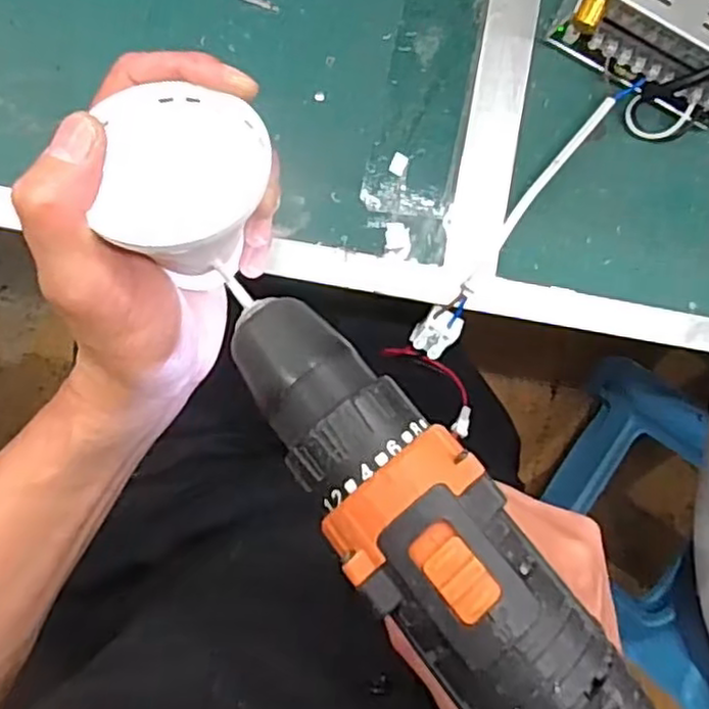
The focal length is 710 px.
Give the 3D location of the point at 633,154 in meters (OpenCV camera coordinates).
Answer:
(0.165, -0.118, 0.393)

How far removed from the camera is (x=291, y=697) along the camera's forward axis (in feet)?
0.950

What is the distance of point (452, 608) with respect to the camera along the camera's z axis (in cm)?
22.3

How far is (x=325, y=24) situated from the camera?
14.80 inches

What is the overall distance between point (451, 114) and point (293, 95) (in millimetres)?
89

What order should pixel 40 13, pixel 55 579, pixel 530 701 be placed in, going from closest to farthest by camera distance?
pixel 530 701
pixel 55 579
pixel 40 13

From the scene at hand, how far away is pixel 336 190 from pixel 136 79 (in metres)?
0.157

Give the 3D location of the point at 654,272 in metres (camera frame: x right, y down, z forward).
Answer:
(0.179, -0.050, 0.406)

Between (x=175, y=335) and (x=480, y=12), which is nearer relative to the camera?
(x=175, y=335)

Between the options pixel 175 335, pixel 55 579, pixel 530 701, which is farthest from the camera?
pixel 55 579

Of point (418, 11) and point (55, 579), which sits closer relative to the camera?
point (55, 579)

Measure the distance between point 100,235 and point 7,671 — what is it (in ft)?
0.694

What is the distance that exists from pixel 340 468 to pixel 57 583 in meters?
0.162

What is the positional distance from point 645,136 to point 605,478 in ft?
2.230

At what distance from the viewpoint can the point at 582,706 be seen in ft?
0.720

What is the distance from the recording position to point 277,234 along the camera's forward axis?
391 millimetres

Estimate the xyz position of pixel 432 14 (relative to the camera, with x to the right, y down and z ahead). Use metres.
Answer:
(0.044, -0.194, 0.378)

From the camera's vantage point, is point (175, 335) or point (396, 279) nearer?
point (175, 335)

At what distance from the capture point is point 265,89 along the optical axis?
377 millimetres

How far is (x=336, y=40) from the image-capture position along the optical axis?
1.239ft

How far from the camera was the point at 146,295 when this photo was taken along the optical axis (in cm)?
25.1

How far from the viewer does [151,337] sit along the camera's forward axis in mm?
255
